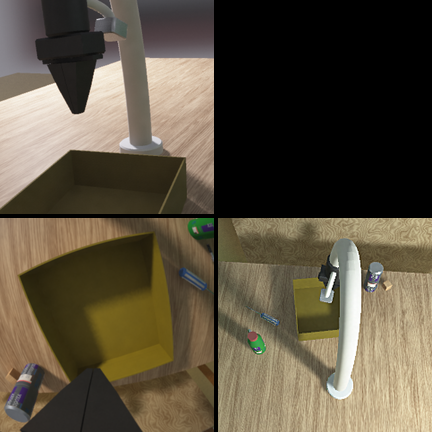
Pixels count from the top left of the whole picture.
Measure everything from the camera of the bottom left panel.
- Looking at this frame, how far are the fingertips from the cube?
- 28.6cm
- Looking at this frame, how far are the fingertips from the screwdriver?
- 25.7cm
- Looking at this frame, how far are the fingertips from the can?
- 19.0cm
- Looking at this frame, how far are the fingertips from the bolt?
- 33.3cm
